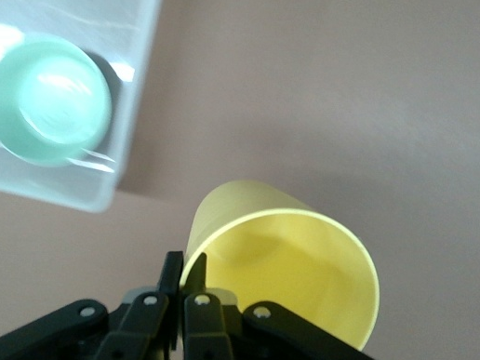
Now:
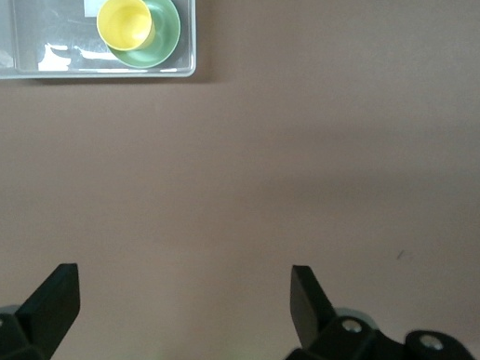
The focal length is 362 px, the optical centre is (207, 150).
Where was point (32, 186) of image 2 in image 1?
out of view
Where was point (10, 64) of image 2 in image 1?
out of view
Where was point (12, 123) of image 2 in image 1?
out of view
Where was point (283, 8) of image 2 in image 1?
[275, 118]
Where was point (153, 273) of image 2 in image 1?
out of view
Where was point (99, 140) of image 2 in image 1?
out of view
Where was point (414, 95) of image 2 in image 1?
[424, 275]
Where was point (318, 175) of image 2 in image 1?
hidden
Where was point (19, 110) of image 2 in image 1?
out of view
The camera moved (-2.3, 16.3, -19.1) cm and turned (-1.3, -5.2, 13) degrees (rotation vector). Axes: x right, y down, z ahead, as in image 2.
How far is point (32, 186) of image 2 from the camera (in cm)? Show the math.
Same point in image 1: out of view, so can't triangulate
Estimated depth ≈ 63.0 cm
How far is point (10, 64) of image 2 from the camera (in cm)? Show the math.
Same point in image 1: out of view, so can't triangulate
Estimated depth ≈ 58.5 cm
